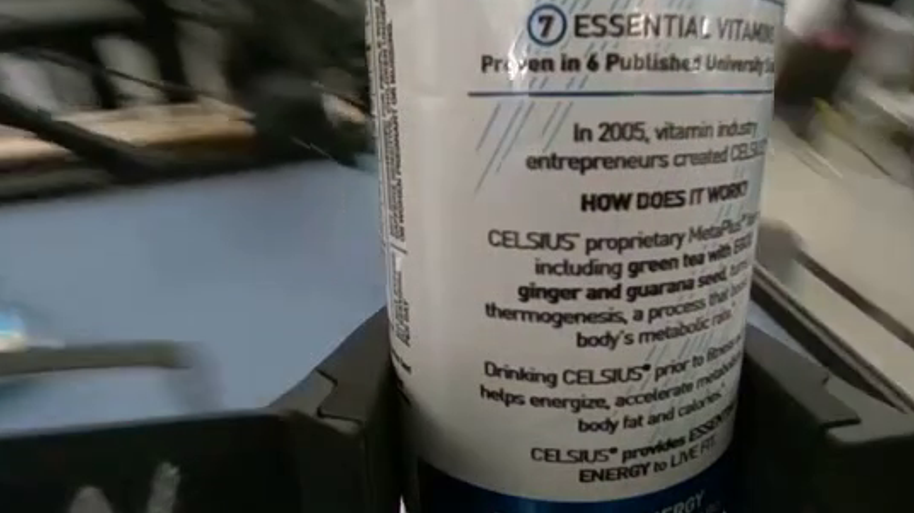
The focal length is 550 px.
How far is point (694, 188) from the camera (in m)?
0.065
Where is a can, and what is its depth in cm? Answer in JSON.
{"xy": [572, 43], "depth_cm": 5.9}
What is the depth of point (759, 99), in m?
0.069
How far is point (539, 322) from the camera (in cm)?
6.6
